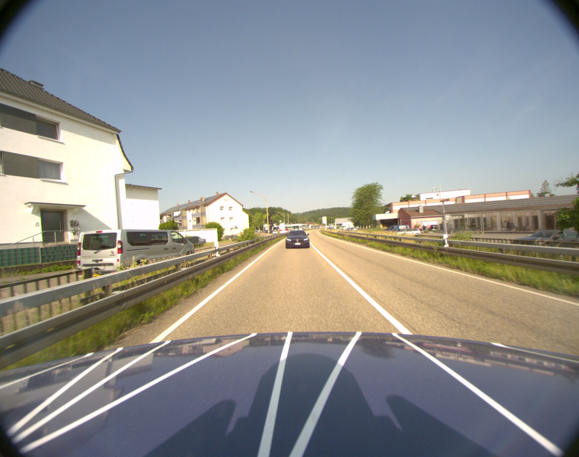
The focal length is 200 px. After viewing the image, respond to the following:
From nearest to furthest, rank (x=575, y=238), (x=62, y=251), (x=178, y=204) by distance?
(x=62, y=251)
(x=575, y=238)
(x=178, y=204)

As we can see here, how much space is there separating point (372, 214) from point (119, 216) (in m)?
68.6

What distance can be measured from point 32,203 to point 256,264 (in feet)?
49.5

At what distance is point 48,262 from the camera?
35.0 ft

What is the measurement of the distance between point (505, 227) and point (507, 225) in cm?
56

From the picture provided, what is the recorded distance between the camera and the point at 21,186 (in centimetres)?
1229

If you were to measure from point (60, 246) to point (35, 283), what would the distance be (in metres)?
6.79

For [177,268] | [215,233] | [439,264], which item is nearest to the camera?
[177,268]

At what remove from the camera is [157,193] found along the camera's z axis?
38.0 metres

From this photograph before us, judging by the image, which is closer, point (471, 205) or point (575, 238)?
point (575, 238)

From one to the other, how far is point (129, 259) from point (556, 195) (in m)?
77.6

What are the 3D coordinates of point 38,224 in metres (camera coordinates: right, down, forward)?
(-15.94, -0.37, 12.86)

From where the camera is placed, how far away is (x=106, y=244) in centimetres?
716

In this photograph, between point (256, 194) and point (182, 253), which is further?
point (256, 194)

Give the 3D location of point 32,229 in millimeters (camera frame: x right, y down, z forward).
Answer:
(-16037, -113, 12630)

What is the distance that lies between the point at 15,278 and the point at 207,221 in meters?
37.6

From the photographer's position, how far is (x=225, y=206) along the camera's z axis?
48865 millimetres

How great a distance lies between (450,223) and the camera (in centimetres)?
4524

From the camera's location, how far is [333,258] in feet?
35.0

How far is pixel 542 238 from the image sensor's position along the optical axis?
1488 centimetres

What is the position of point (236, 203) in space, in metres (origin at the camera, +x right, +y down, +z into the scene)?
(-13.66, -6.76, 51.27)

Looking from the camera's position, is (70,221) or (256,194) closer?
(70,221)

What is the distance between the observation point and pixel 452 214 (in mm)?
44914
